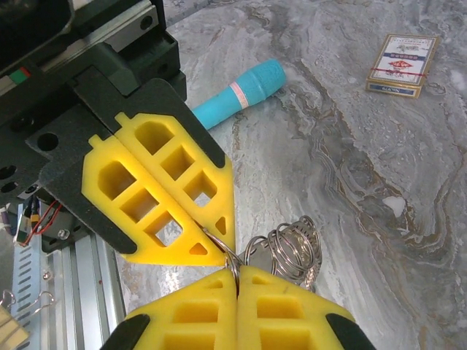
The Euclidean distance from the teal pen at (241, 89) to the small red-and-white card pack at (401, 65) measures 19.4 cm.
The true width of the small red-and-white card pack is 6.0 cm.
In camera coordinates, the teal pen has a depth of 36.3 cm.
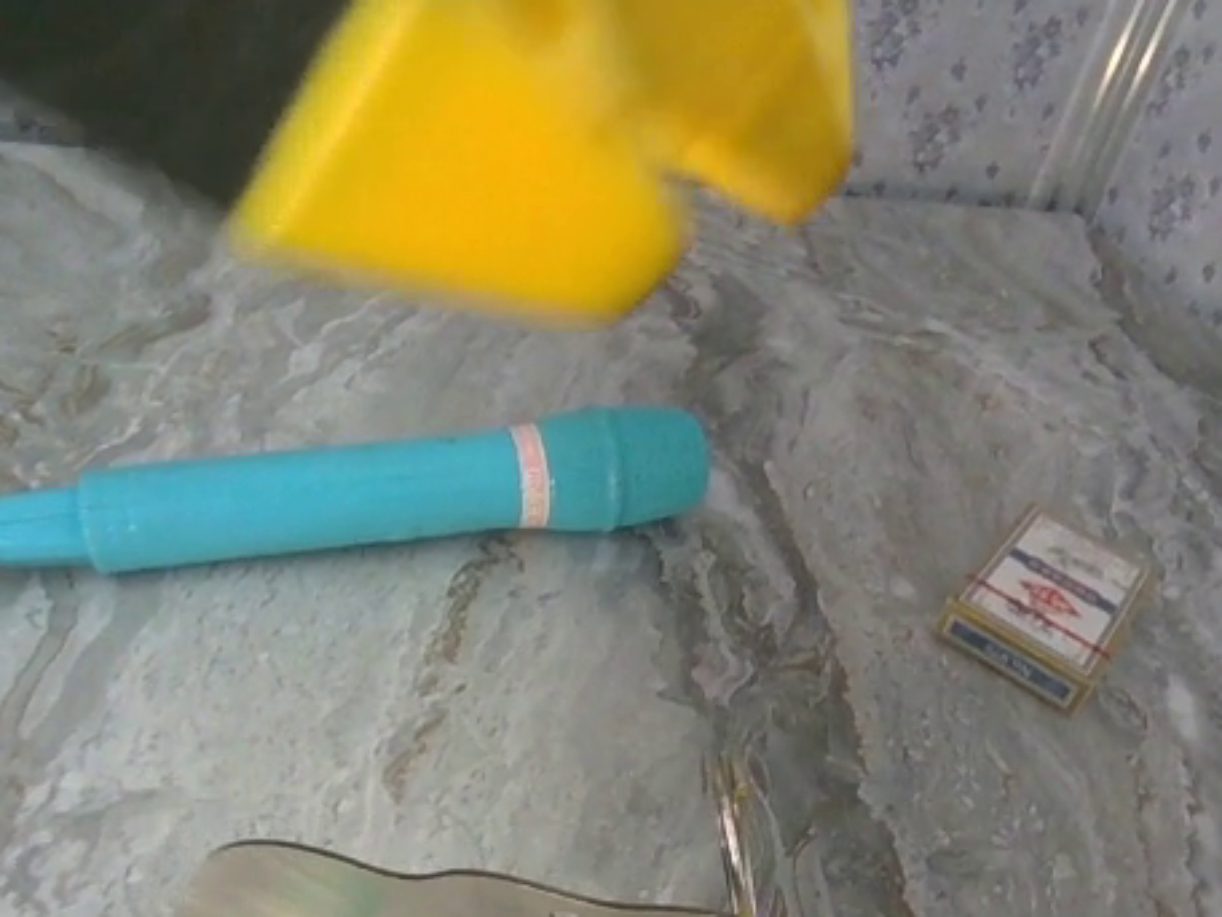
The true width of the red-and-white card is 5.6 cm.
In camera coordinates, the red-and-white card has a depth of 38.8 cm.
